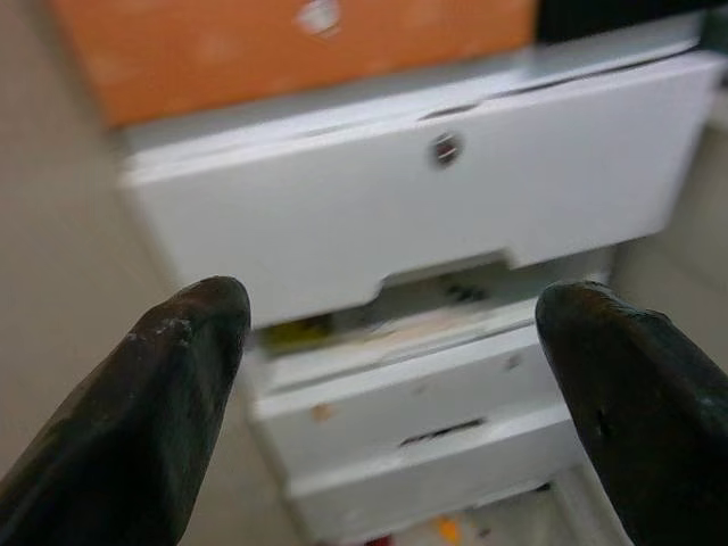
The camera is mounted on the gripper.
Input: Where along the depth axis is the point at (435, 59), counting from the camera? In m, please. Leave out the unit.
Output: 0.296
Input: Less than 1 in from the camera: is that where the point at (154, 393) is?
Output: nope
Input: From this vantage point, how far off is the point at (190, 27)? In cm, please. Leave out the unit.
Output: 26.0
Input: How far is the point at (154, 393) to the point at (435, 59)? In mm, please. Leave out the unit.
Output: 290
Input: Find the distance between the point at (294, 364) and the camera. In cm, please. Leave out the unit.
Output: 49.8
